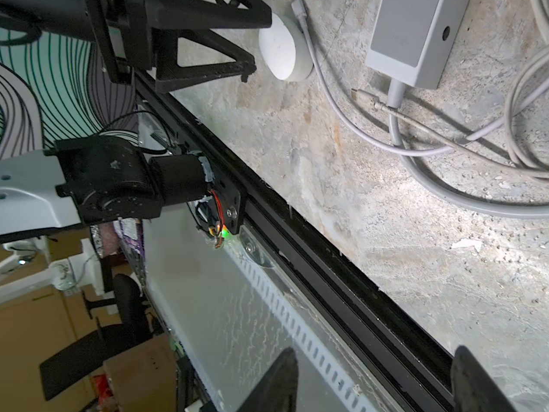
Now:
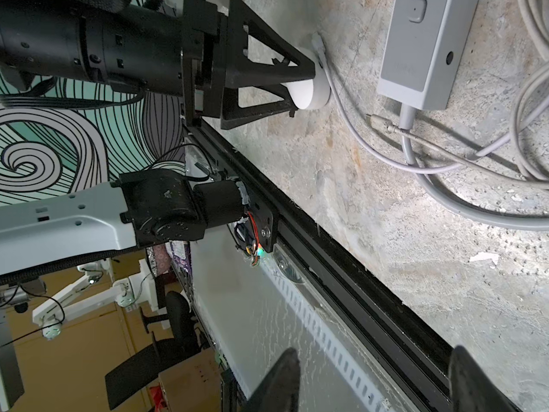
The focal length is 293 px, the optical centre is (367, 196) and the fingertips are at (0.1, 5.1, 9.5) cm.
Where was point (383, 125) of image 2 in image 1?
[369, 102]
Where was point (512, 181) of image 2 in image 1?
[501, 167]
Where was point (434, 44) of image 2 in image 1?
[432, 15]
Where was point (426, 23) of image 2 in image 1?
out of view
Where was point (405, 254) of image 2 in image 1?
[384, 239]
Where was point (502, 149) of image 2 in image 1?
[493, 134]
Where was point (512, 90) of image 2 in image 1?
[507, 73]
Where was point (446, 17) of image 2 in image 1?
out of view
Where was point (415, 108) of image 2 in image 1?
[405, 85]
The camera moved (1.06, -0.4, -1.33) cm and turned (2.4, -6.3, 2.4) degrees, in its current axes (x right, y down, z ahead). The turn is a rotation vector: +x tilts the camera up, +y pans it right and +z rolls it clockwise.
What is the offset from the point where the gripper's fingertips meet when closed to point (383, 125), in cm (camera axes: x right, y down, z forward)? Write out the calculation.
In image 1: (369, 102)
Lens distortion: small
Without the rotation = (369, 102) rotated by (-2.4, 6.3, -2.4) degrees = (397, 114)
Disparity in x = 397 − 383 = 14 px
Pixels from centre = 397 − 367 = 30 px
Depth = (focal length × move right − pixels from centre × move ahead) / disparity = (293 × 1.06 − 30 × (-1.33)) / 14 = (310.58 − (-39.9)) / 14 = 350.48 / 14 = 25.0 cm
Right of the camera ≈ 1.3 cm
Down from the camera ≈ -5.6 cm
From the fingertips = (right, down, depth) − fingertips = (1.3, -5.6, 25.0) − (0.1, 5.1, 9.5) = (1.2, -10.7, 15.5) cm
Would the fingertips close on that exact spot? no
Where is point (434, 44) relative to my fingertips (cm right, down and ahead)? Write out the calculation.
In image 1: (432, 15)
Lens distortion: small
Without the rotation = (432, 15) rotated by (-2.4, 6.3, -2.4) degrees = (457, 23)
Disparity in x = 457 − 434 = 23 px
Pixels from centre = 457 − 367 = 90 px
Depth = (focal length × move right − pixels from centre × move ahead) / disparity = (293 × 1.06 − 90 × (-1.33)) / 23 = (310.58 − (-119.7)) / 23 = 430.28 / 23 = 18.7 cm
Right of the camera ≈ 4.2 cm
Down from the camera ≈ -9.1 cm
From the fingertips = (right, down, depth) − fingertips = (4.2, -9.1, 18.7) − (0.1, 5.1, 9.5) = (4.1, -14.2, 9.2) cm
Would the fingertips close on that exact spot? no
